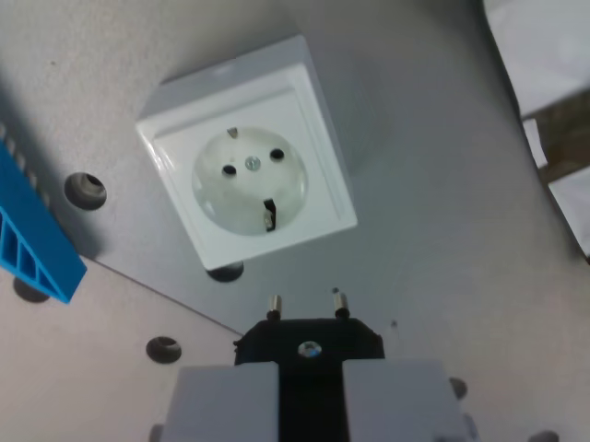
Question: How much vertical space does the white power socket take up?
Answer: It's 5.0 centimetres tall.

